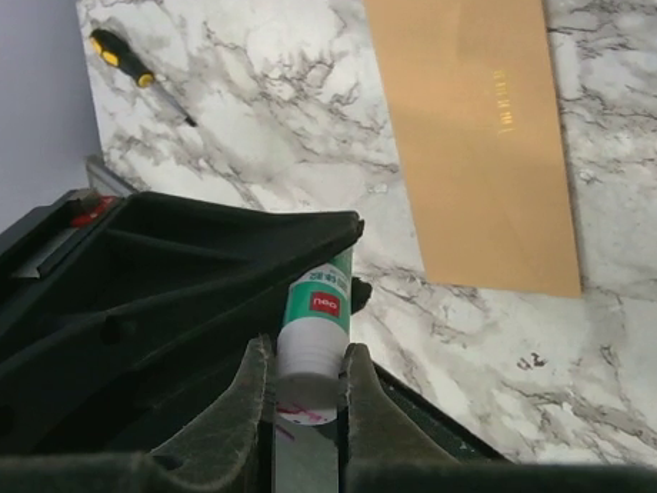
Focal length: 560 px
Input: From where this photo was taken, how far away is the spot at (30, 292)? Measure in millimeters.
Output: 151 mm
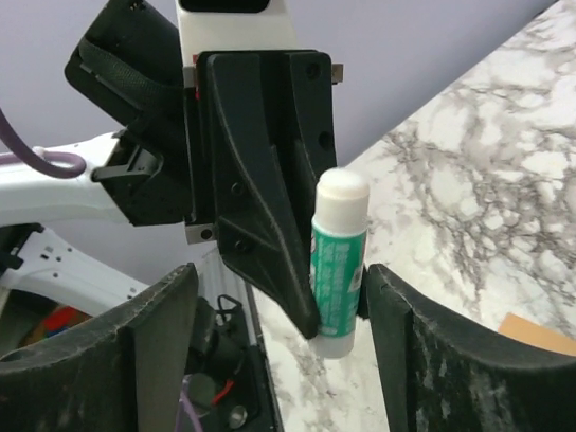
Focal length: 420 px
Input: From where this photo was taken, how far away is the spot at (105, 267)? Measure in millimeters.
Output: 490 mm
